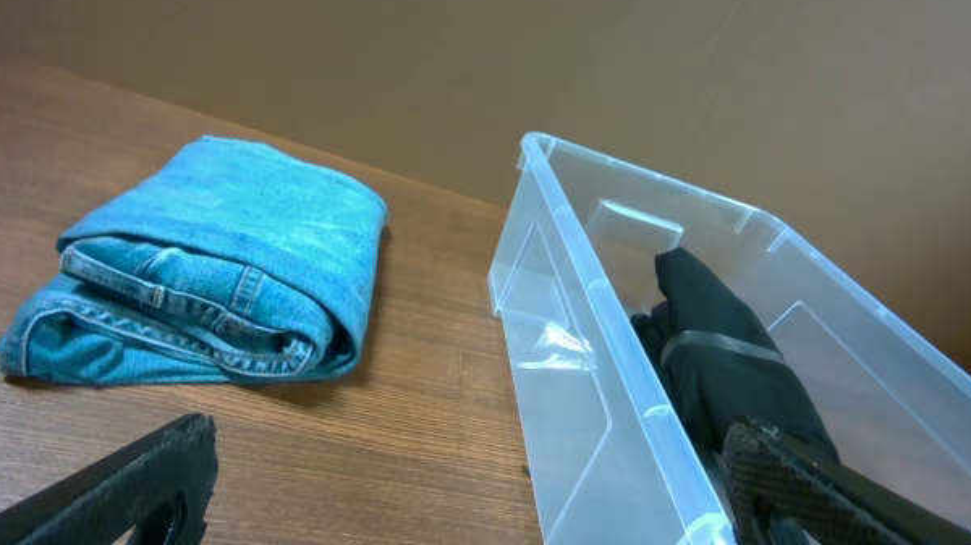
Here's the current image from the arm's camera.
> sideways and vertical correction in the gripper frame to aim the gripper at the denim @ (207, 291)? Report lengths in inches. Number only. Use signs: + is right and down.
[-5.7, 2.7]
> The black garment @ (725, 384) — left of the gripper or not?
no
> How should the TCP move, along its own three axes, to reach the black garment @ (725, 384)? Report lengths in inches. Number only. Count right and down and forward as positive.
[5.7, 5.0, 6.6]
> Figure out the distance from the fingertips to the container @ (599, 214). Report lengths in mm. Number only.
406
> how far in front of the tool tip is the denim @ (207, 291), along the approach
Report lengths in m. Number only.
0.173
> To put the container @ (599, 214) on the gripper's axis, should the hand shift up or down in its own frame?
down
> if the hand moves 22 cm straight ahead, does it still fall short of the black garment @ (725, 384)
no
